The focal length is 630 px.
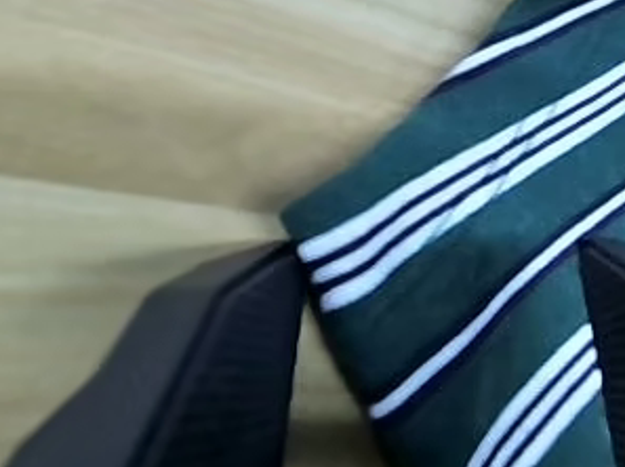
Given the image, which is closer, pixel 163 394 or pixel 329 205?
pixel 163 394

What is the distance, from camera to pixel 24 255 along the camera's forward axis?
89 mm

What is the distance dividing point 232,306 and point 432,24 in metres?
0.08

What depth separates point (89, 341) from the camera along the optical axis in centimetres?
9.0

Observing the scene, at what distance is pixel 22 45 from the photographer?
0.325 feet

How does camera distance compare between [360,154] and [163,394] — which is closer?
[163,394]

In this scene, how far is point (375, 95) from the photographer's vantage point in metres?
0.12

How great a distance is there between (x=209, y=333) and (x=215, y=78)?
5.4 cm

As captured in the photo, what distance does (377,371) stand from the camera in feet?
0.34

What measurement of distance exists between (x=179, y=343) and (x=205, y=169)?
0.04 metres

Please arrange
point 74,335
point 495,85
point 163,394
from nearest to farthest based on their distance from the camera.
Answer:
point 163,394
point 74,335
point 495,85

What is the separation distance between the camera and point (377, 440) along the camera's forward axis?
0.10 m

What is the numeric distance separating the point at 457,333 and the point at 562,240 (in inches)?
1.19

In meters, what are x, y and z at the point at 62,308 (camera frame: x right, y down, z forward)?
(-0.033, 0.010, 0.088)

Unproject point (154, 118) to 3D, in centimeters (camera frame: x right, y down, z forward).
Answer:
(-2.4, -1.8, 10.3)

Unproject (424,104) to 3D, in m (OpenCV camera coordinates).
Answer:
(0.021, -0.025, 0.120)

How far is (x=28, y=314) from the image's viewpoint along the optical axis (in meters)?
0.09

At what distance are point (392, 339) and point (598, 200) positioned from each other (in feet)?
0.18

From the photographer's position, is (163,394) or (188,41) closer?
(163,394)

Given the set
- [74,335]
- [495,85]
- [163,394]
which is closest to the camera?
[163,394]

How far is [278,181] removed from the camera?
105 millimetres

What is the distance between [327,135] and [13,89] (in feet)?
0.15

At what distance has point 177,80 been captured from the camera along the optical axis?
10.6cm
